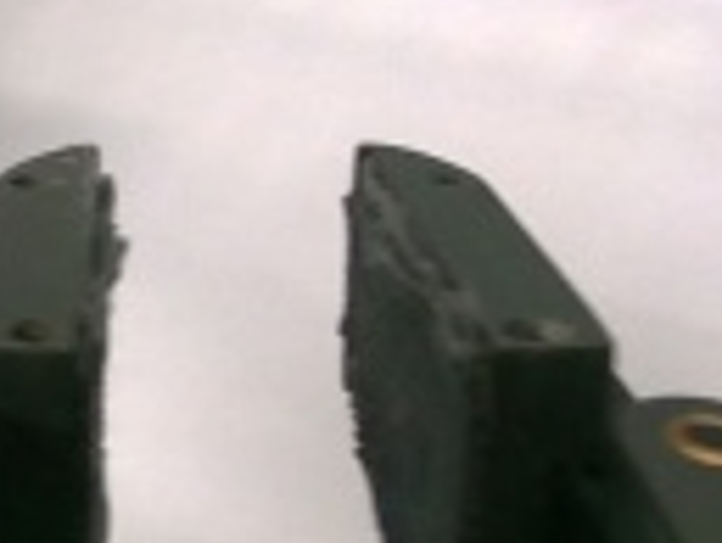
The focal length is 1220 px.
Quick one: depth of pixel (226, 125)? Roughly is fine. about 18 cm
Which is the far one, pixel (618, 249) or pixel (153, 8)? pixel (153, 8)
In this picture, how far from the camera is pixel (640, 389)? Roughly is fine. about 15 cm
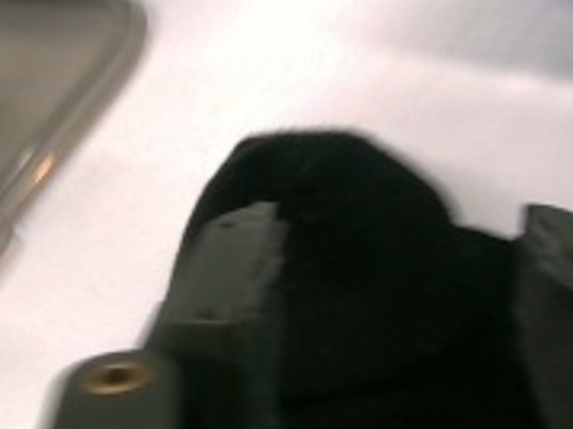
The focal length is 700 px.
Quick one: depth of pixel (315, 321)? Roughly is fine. about 13 cm
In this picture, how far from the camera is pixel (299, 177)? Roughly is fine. about 15 cm
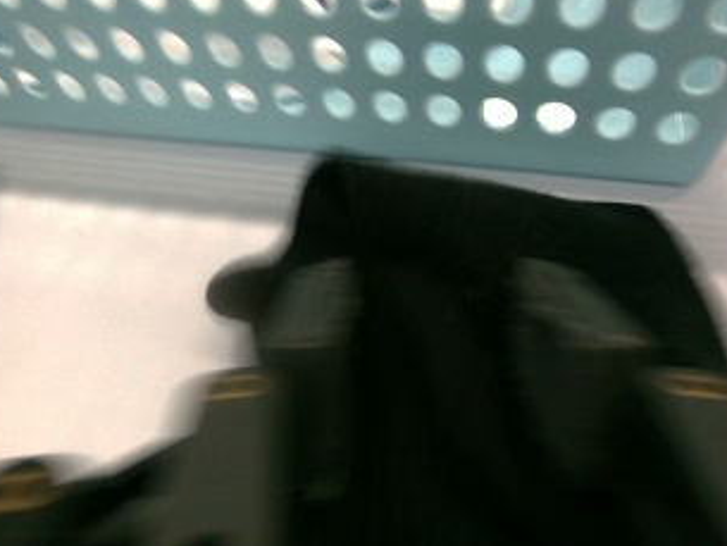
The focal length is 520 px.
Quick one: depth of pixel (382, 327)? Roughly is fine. about 11 cm
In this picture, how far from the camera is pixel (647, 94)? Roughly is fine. about 12 cm
